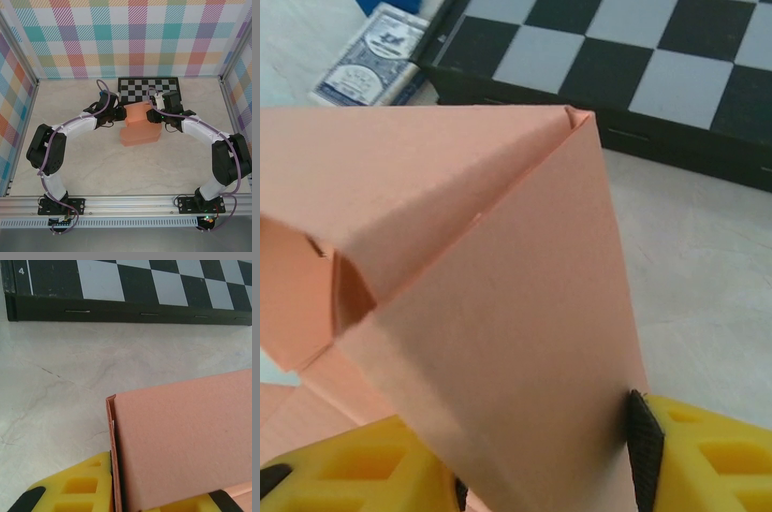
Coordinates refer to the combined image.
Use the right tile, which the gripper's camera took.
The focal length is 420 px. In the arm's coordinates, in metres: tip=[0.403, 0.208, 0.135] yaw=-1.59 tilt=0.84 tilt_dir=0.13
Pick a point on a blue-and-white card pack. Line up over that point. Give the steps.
Blue-and-white card pack: at (377, 54)
Where the gripper would land: (550, 418)
Offset right in the picture ≈ -0.134 m
Offset up in the picture ≈ 0.237 m
Picture right, in the arm's axes = (cos(yaw), sin(yaw)) = (cos(-1.59), sin(-1.59)) = (-0.019, -1.000)
Picture up, in the arm's axes = (-sin(yaw), cos(yaw)) = (1.000, -0.019)
Move = offset right × picture right + offset up × picture up = -0.134 × (-0.019, -1.000) + 0.237 × (1.000, -0.019) = (0.240, 0.129) m
Target = tip + move = (0.403, 0.208) + (0.240, 0.129) = (0.643, 0.337) m
Length of the move = √(0.240² + 0.129²) = 0.272 m
Already lined up (within 0.02 m)? 0.272 ≥ 0.02, so no
